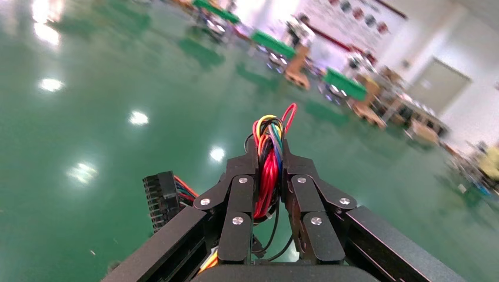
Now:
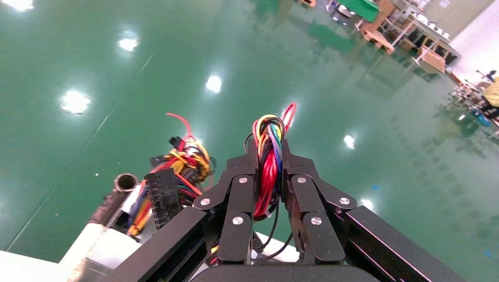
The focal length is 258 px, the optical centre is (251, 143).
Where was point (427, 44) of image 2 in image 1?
[418, 119]
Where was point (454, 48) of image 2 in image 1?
[443, 123]
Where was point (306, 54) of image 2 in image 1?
[302, 129]
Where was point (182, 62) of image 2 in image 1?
[187, 138]
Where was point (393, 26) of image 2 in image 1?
[383, 104]
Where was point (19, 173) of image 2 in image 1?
[25, 242]
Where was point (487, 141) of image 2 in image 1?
[492, 212]
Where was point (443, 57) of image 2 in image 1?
[435, 131]
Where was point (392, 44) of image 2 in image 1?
[385, 120]
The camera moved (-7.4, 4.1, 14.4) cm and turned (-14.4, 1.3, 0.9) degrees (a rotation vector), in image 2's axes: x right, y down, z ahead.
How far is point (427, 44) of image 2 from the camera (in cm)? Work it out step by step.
Match in image 1: (418, 119)
Lens distortion: small
With the camera's turn undone = (418, 119) rotated by (14.4, -1.3, -0.9) degrees = (418, 49)
Disparity in x = 418 - 427 = -9 px, too small to triangulate
Estimated depth ~ 453.7 cm
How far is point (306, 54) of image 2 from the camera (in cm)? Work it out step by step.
Match in image 1: (302, 129)
Lens distortion: small
With the camera's turn undone = (302, 129) rotated by (14.4, -1.3, -0.9) degrees = (297, 61)
Disparity in x = 297 - 306 = -9 px, too small to triangulate
Estimated depth ~ 297.8 cm
